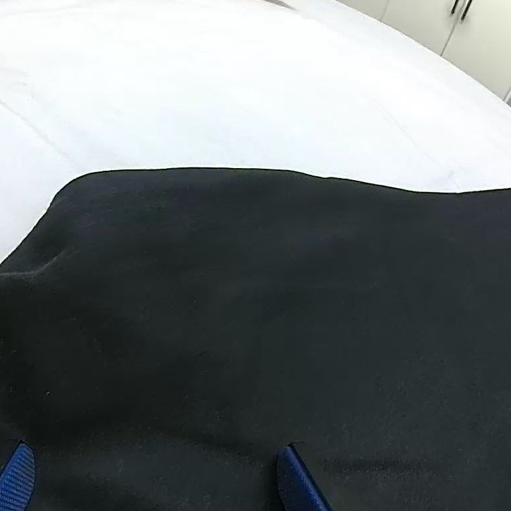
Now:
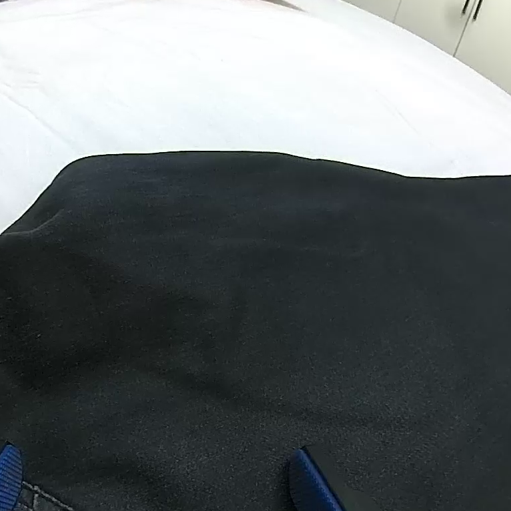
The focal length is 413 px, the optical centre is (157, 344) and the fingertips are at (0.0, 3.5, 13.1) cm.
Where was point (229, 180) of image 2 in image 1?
[243, 198]
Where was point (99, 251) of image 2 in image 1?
[110, 302]
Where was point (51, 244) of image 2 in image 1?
[57, 292]
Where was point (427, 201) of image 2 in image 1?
[436, 221]
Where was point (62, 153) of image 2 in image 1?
[56, 167]
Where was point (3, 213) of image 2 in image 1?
out of view
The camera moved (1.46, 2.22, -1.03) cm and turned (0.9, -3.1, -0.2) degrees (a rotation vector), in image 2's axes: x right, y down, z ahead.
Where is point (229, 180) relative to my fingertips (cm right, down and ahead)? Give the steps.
In image 1: (243, 198)
Lens distortion: noticeable, but triangulation still works here
With the camera's turn undone = (243, 198) rotated by (-0.9, 3.1, 0.2) degrees = (267, 204)
Disparity in x = 267 - 229 = 38 px
Pixels from centre = 267 - 157 = 110 px
Depth = (focal length * move right - pixels from centre * move ahead) / disparity = (413 * 1.46 - 110 * (-1.03)) / 38 = (602.98 - (-113.3)) / 38 = 716.28 / 38 = 18.8 cm
Right of the camera ~ 3.5 cm
Down from the camera ~ -8.0 cm
Offset = (right, down, depth) - fingertips = (3.5, -8.0, 18.8) - (0.0, 3.5, 13.1) = (3.5, -11.5, 5.7) cm
If I closed now, would that point be between the fingertips? no
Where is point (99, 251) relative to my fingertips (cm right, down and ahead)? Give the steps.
In image 1: (110, 302)
Lens distortion: small
With the camera's turn undone = (110, 302) rotated by (-0.9, 3.1, 0.2) degrees = (133, 309)
Disparity in y = 309 - 251 = 58 px
Pixels from centre = 309 - 344 = -35 px
Depth = (focal length * move down - pixels from centre * move ahead) / disparity = (413 * 2.22 - (-35) * (-1.03)) / 58 = (916.86 - 36.05) / 58 = 880.81 / 58 = 15.2 cm
Right of the camera = (x - centre x) * depth / focal length = (99 - 157) * 15.2 / 413 = -2.1 cm
Down from the camera = (y - centre y) * depth / focal length = (251 - 344) * 15.2 / 413 = -3.4 cm
Offset = (right, down, depth) - fingertips = (-2.1, -3.4, 15.2) - (0.0, 3.5, 13.1) = (-2.1, -6.9, 2.1) cm
If I closed now, would that point be between the fingertips? no
